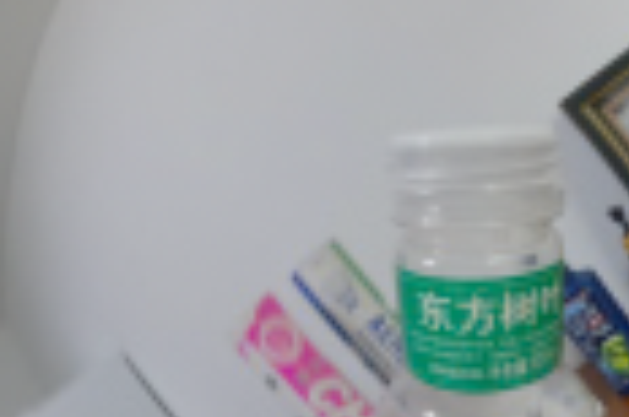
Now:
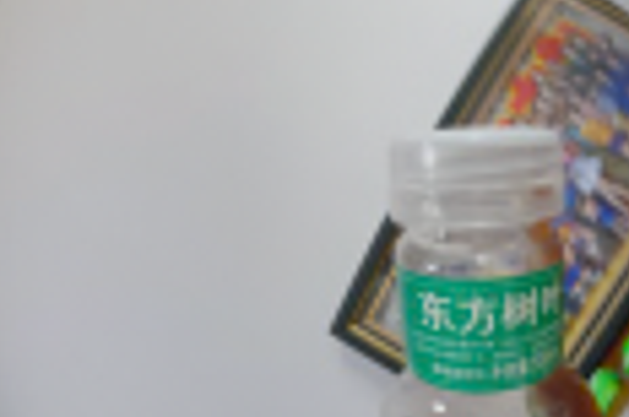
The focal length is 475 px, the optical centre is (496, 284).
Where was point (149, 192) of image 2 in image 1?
out of view
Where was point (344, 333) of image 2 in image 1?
[574, 108]
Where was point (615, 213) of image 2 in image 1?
out of view
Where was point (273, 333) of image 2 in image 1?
[476, 92]
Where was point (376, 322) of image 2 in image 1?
[611, 112]
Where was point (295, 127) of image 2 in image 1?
out of view
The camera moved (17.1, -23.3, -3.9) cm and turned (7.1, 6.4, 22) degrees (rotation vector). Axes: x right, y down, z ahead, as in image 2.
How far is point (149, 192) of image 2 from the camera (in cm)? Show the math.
Match in image 1: out of view, so can't triangulate
Depth ~ 63.1 cm
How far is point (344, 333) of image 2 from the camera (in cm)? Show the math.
Match in image 1: (574, 108)
Lens distortion: too large to triangulate
Depth ~ 64.1 cm
